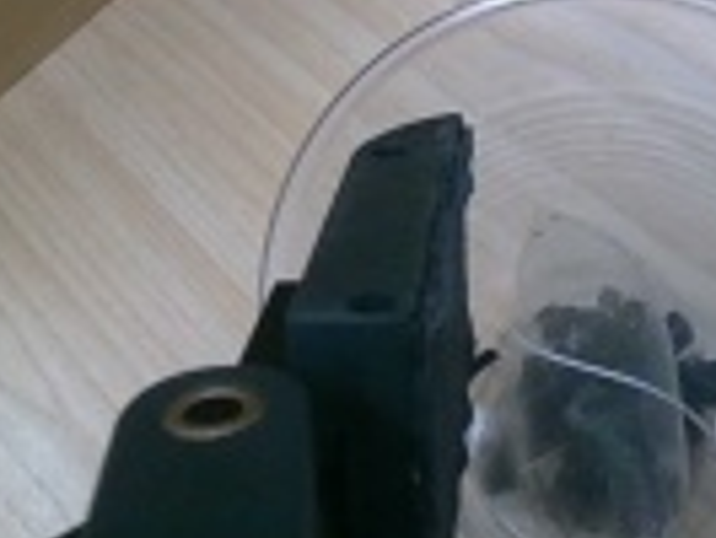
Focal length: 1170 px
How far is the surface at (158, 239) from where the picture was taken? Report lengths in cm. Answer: 23.0
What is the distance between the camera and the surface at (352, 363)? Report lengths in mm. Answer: 76
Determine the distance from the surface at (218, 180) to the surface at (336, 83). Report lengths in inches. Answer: 1.2
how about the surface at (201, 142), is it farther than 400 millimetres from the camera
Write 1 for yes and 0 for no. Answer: 0
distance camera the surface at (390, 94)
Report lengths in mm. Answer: 230
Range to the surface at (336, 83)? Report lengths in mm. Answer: 232
